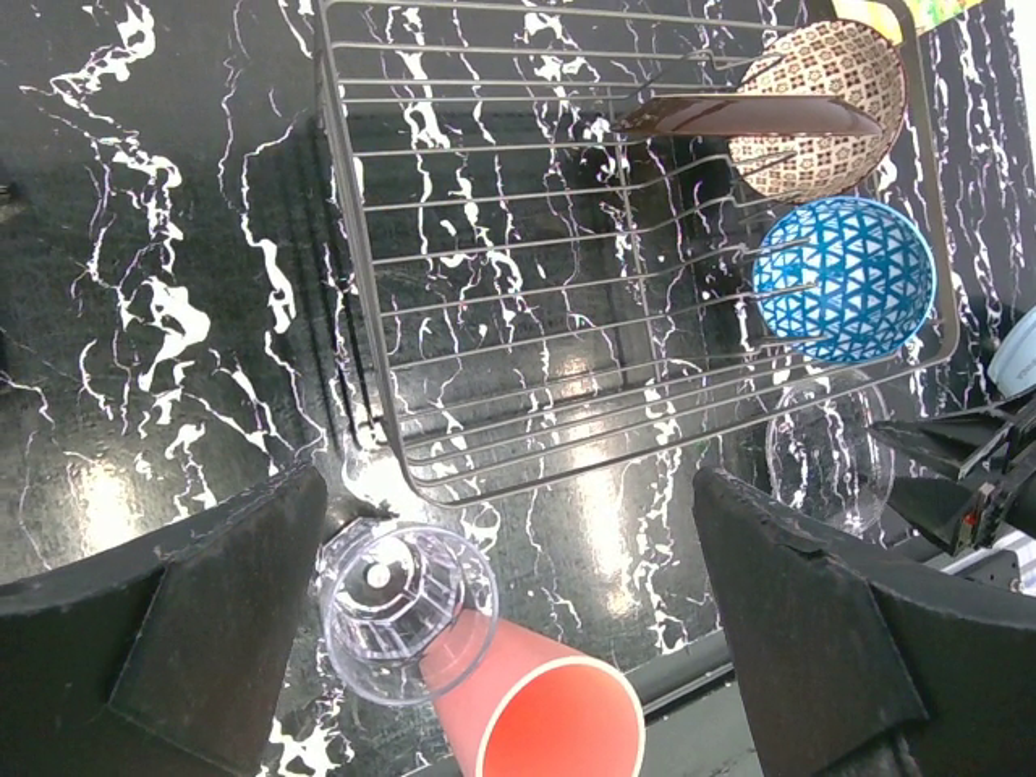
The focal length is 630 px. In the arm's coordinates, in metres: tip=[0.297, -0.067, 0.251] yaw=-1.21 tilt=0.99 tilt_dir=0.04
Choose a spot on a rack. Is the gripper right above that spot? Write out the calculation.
Rack: pixel (562, 322)
Spot straight below the gripper: (335, 447)
Offset right in the image ≈ 0.148 m
Offset up in the image ≈ 0.084 m
Image right, in the arm's axes = (cos(yaw), sin(yaw)) = (cos(-1.21), sin(-1.21)) = (0.353, -0.936)
Image up, in the arm's axes = (-sin(yaw), cos(yaw)) = (0.936, 0.353)
Move = offset right × image right + offset up × image up = 0.148 × (0.353, -0.936) + 0.084 × (0.936, 0.353) = (0.131, -0.109) m
New position = tip + move = (0.297, -0.067) + (0.131, -0.109) = (0.428, -0.176) m
Distance to move = √(0.131² + (-0.109)²) = 0.170 m
Lined up (within 0.02 m)? 0.170 ≥ 0.02, so no
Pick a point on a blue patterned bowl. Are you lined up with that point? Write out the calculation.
Blue patterned bowl: pixel (865, 258)
Spot straight below the gripper: (335, 447)
Offset right in the image ≈ 0.356 m
Offset up in the image ≈ 0.138 m
Image right, in the arm's axes = (cos(yaw), sin(yaw)) = (cos(-1.21), sin(-1.21)) = (0.353, -0.936)
Image up, in the arm's axes = (-sin(yaw), cos(yaw)) = (0.936, 0.353)
Move = offset right × image right + offset up × image up = 0.356 × (0.353, -0.936) + 0.138 × (0.936, 0.353) = (0.255, -0.285) m
New position = tip + move = (0.297, -0.067) + (0.255, -0.285) = (0.552, -0.352) m
Distance to move = √(0.255² + (-0.285)²) = 0.382 m
Lined up (within 0.02 m)? 0.382 ≥ 0.02, so no
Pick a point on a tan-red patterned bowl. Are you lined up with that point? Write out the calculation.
Tan-red patterned bowl: pixel (844, 60)
Spot straight below the gripper: (335, 447)
Offset right in the image ≈ 0.298 m
Offset up in the image ≈ 0.255 m
Image right, in the arm's axes = (cos(yaw), sin(yaw)) = (cos(-1.21), sin(-1.21)) = (0.353, -0.936)
Image up, in the arm's axes = (-sin(yaw), cos(yaw)) = (0.936, 0.353)
Move = offset right × image right + offset up × image up = 0.298 × (0.353, -0.936) + 0.255 × (0.936, 0.353) = (0.344, -0.189) m
New position = tip + move = (0.297, -0.067) + (0.344, -0.189) = (0.641, -0.256) m
Distance to move = √(0.344² + (-0.189)²) = 0.393 m
Lined up (within 0.02 m)? 0.393 ≥ 0.02, so no
